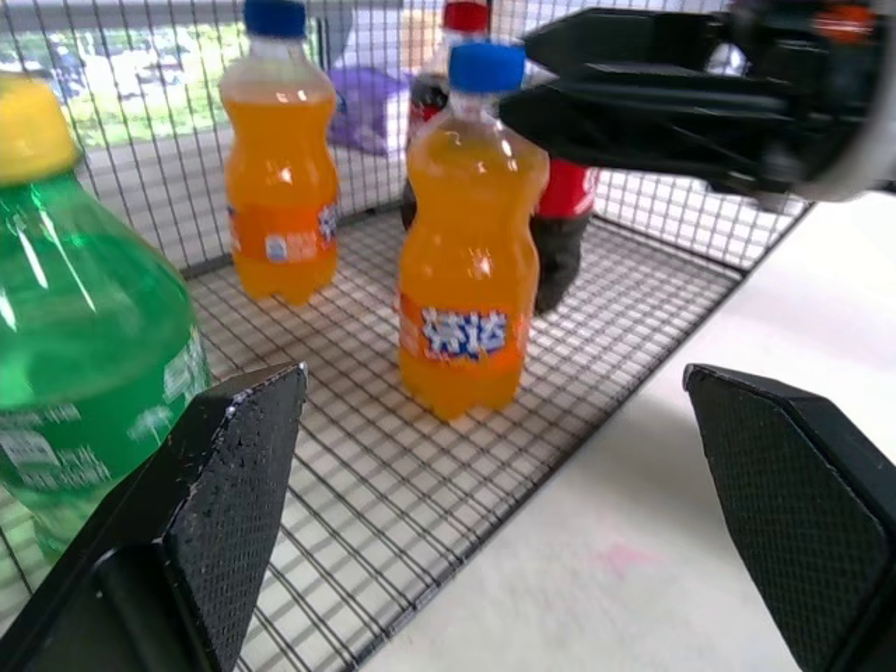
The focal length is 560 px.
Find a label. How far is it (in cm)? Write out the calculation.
Pixel: (269, 234)
Endpoints: (233, 234), (335, 233)
Apparent size = √((335 − 233)² + (234 − 233)²) = 102 px
Actual size ≈ 5.9 cm
Depth = focal length × actual size / apparent size = 560 × 5.9 / 102 = 32.4 cm
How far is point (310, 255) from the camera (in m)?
0.328
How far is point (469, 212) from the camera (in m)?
0.224
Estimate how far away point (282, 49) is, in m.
0.289
